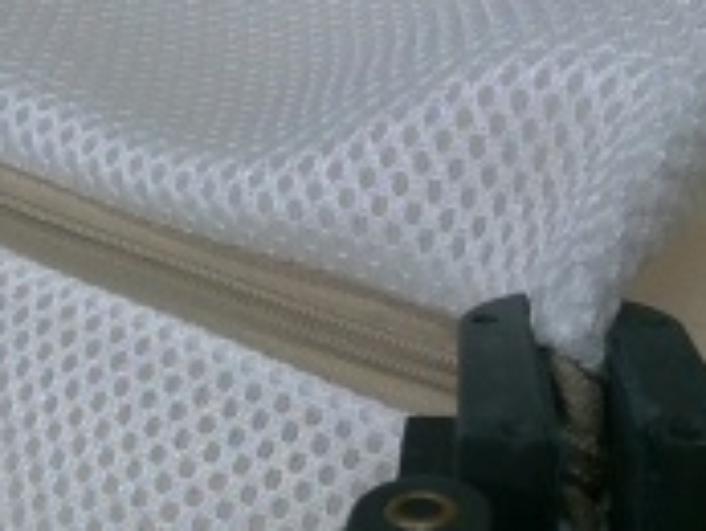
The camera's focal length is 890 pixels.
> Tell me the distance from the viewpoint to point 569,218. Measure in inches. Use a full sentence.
Looking through the camera, point 569,218 is about 4.2 in away.
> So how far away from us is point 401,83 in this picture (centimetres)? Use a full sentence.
Along the camera's viewing axis, point 401,83 is 13.8 cm out.
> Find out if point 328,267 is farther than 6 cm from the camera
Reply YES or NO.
YES
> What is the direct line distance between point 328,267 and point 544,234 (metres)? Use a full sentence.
Measured point to point, point 328,267 and point 544,234 are 0.037 m apart.
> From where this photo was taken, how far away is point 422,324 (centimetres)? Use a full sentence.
Seen from the camera, point 422,324 lies at a depth of 13.5 cm.
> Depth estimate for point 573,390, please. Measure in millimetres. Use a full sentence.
Looking through the camera, point 573,390 is about 94 mm away.
